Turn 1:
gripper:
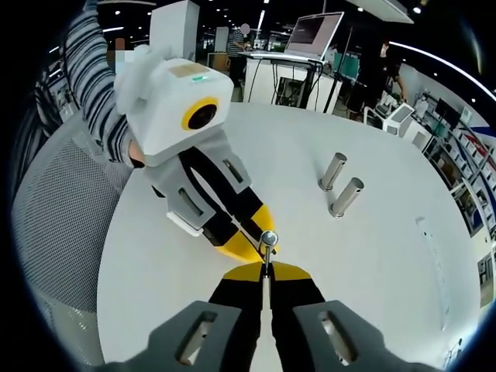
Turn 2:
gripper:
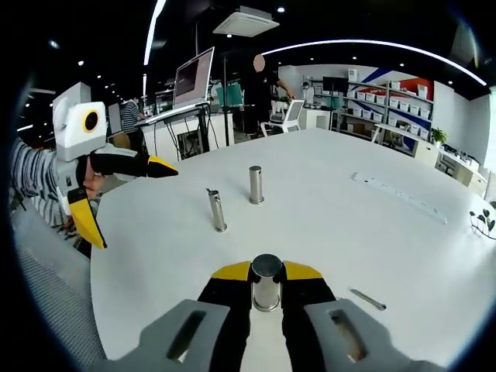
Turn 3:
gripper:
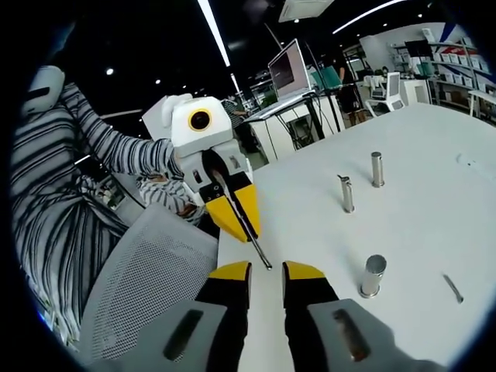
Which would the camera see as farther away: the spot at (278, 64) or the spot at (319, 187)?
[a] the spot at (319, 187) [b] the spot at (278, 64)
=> [b] the spot at (278, 64)
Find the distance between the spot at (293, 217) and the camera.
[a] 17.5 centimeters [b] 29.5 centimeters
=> [b] 29.5 centimeters
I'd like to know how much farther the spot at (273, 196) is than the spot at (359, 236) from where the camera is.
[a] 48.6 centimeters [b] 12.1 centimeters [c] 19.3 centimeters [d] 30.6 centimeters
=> [c] 19.3 centimeters
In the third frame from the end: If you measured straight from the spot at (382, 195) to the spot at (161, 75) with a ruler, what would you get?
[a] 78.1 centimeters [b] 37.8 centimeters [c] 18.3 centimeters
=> [b] 37.8 centimeters
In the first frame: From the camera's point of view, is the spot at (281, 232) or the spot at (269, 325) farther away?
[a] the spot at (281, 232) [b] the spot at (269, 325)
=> [a] the spot at (281, 232)
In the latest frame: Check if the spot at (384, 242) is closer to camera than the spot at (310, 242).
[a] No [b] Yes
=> [b] Yes
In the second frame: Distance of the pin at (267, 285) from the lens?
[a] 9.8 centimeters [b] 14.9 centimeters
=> [a] 9.8 centimeters
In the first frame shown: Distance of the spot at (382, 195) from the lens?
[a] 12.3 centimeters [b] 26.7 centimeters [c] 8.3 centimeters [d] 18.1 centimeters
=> [b] 26.7 centimeters
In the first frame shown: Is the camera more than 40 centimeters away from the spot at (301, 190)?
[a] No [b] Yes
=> [a] No
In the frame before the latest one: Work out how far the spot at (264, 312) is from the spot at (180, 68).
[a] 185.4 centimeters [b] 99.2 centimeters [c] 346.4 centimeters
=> [b] 99.2 centimeters
